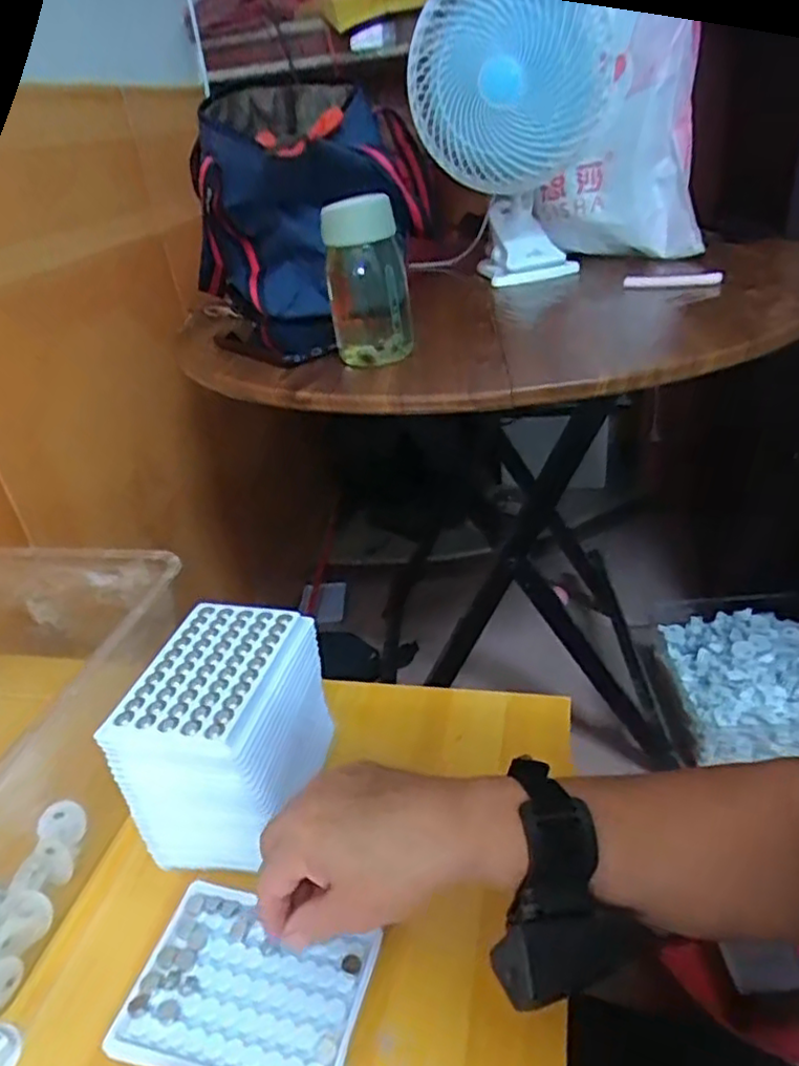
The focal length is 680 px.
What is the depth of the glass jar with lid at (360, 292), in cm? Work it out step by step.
Opposite edges: (355, 197), (379, 367)
Real span ~ 15.0 cm
Span in the image = sqrt((379 - 355)**2 + (367 - 197)**2) = 172 px
Depth = focal length * real span / span in the image = 680 * 15.0 / 172 = 59.3 cm
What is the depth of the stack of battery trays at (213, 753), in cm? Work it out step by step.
Opposite edges: (213, 603), (213, 870)
Real span ~ 18.3 cm
Span in the image = 870 - 603 = 267 px
Depth = focal length * real span / span in the image = 680 * 18.3 / 267 = 46.6 cm
